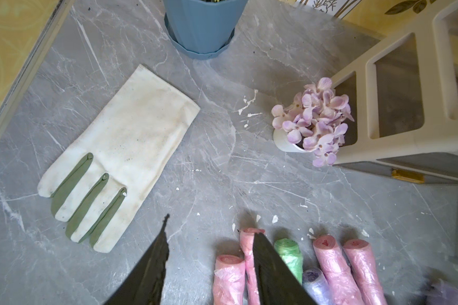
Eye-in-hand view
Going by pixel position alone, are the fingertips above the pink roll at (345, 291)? yes
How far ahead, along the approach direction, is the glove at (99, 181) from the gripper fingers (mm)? 146 mm
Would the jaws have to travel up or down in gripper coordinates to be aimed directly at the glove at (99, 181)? down
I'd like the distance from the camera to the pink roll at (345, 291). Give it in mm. 255 mm
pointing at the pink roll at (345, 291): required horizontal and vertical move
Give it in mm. right by 199 mm / down by 207 mm
